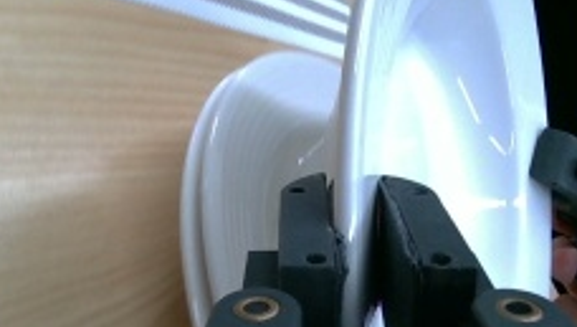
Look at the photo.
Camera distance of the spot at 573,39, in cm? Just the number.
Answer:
113.9
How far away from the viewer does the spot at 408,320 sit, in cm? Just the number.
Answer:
7.7
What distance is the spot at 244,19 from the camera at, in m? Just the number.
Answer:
0.299
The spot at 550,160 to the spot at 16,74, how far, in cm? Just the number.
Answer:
20.8
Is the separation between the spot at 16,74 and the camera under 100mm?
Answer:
No.
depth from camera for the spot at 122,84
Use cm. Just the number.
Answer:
20.2
